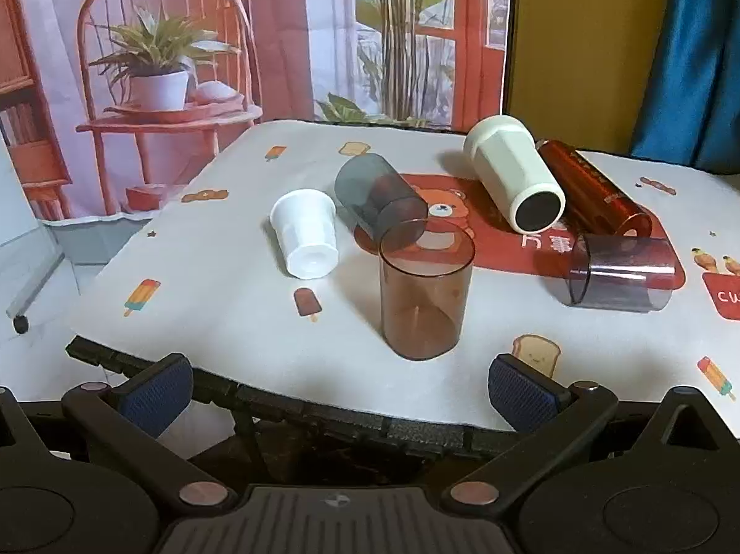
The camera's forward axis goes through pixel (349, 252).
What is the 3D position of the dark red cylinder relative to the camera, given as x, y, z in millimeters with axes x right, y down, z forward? (276, -48, 439)
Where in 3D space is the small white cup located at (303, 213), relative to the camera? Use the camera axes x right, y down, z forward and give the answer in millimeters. (-35, -34, 427)
